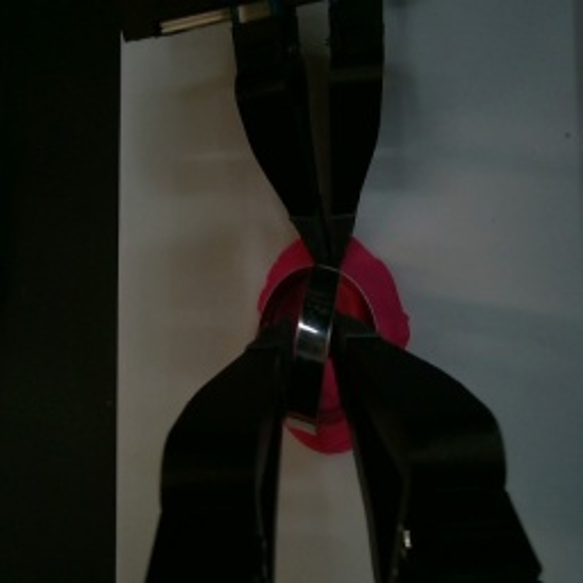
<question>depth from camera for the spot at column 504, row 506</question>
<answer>That's 6.8 centimetres.</answer>
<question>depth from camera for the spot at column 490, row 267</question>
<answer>That's 18.1 centimetres.</answer>
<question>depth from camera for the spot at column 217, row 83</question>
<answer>That's 19.6 centimetres.</answer>
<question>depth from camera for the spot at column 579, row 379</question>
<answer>That's 17.6 centimetres.</answer>
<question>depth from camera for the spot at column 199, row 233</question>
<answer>That's 19.6 centimetres.</answer>
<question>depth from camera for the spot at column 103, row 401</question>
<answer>That's 20.0 centimetres.</answer>
